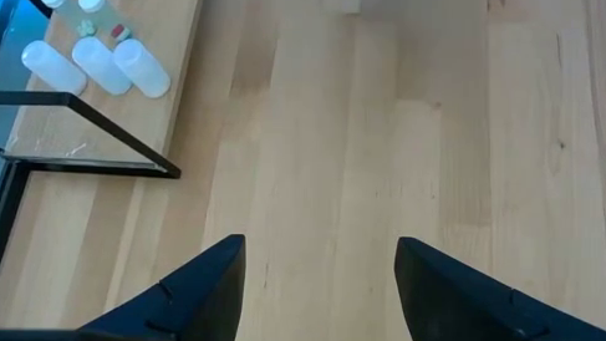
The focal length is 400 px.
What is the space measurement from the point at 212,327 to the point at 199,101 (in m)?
0.429

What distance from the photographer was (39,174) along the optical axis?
47.4 centimetres

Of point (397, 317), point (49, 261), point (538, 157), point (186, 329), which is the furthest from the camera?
point (49, 261)

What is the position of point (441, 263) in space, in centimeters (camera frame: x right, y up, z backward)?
(2.9, -2.0, -8.6)

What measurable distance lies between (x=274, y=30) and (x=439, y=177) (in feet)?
0.858

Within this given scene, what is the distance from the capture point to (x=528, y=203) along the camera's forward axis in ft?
1.252

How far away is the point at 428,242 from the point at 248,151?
20.9 cm

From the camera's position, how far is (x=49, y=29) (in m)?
0.479

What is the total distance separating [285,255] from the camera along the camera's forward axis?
399 mm

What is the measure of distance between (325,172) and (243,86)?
0.146m

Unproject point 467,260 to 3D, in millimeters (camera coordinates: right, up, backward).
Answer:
(150, -83, -372)

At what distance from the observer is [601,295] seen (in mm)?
347

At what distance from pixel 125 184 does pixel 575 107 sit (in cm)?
48.1

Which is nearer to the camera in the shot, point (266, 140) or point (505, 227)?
point (505, 227)

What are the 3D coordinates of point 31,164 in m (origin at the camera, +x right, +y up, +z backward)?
(-0.330, 0.007, -0.472)

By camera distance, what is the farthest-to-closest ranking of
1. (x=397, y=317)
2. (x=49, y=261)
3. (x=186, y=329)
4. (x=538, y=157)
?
1. (x=49, y=261)
2. (x=538, y=157)
3. (x=397, y=317)
4. (x=186, y=329)

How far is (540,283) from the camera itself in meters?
0.357

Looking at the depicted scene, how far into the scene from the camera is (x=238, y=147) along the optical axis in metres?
0.447

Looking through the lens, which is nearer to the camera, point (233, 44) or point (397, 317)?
point (397, 317)

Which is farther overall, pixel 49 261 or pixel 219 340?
pixel 49 261

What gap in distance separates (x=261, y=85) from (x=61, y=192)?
0.269m

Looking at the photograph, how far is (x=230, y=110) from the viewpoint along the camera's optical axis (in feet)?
1.524

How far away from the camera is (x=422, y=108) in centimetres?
42.9
